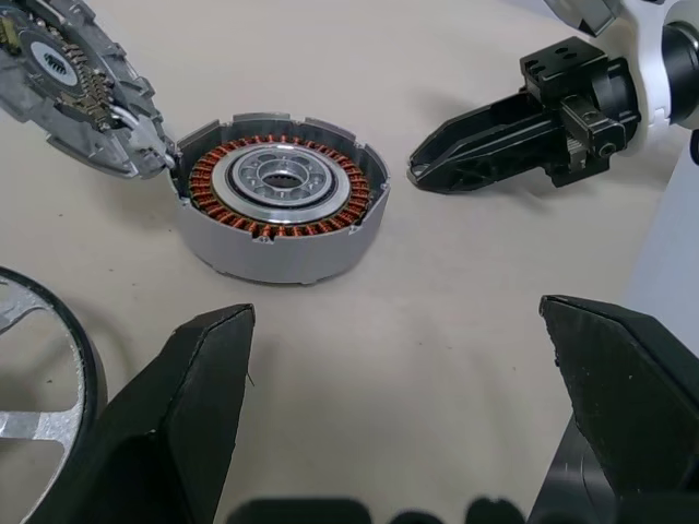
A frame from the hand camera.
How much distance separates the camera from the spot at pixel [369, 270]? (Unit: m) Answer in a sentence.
The spot at pixel [369, 270] is at a depth of 0.179 meters.
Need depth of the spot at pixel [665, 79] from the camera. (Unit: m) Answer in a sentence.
As far as I can tell, the spot at pixel [665, 79] is 0.184 meters from the camera.
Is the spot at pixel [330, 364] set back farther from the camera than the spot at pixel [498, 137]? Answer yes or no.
no
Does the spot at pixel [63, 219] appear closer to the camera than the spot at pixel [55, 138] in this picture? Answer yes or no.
no
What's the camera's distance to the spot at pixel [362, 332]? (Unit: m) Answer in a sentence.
From where the picture was taken, the spot at pixel [362, 332] is about 0.158 meters away.
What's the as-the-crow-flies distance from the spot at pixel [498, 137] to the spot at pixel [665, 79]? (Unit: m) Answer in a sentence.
As the crow flies, the spot at pixel [498, 137] to the spot at pixel [665, 79] is 0.072 meters.
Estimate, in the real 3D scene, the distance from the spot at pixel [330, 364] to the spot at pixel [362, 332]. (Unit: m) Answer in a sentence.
Measured point to point, the spot at pixel [330, 364] and the spot at pixel [362, 332] are 0.018 meters apart.
